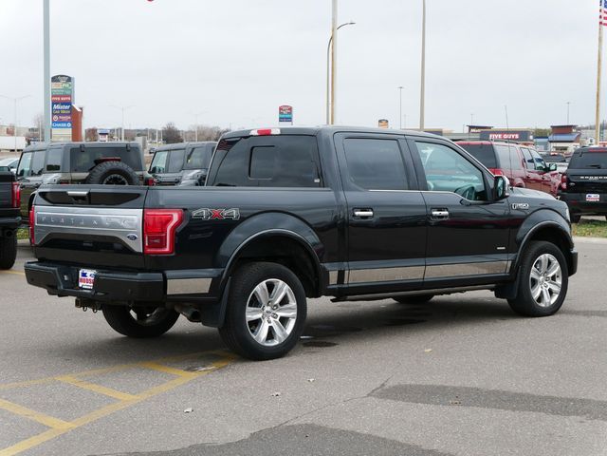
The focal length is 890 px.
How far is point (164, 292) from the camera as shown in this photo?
6.56m

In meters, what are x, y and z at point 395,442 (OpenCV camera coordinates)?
(0.52, 1.20, 4.98)

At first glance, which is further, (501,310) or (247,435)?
(501,310)

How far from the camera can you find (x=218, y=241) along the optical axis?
6.79 m

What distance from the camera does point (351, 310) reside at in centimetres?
998

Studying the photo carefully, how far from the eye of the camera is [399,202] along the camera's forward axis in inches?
314

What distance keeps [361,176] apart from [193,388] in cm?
262

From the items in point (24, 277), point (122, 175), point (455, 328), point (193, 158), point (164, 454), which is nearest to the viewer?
point (164, 454)

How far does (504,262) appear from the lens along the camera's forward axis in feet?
29.2

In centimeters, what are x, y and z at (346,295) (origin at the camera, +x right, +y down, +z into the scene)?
(38, 59, 776)

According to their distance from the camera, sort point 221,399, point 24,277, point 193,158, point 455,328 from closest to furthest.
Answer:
point 221,399 → point 455,328 → point 24,277 → point 193,158

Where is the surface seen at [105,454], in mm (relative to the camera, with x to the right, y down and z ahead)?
(-1061, 1214, 4773)

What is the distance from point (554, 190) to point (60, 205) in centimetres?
1953

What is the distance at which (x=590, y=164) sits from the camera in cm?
2133

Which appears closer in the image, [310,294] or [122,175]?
[310,294]

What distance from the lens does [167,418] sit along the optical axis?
17.9ft

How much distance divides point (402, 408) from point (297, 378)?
1057mm

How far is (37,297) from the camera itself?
35.3 ft

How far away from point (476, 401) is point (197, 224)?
239cm

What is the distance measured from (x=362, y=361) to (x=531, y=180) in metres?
16.4

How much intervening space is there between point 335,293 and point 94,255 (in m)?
2.06

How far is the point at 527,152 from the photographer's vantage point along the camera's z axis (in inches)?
914

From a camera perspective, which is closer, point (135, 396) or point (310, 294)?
point (135, 396)
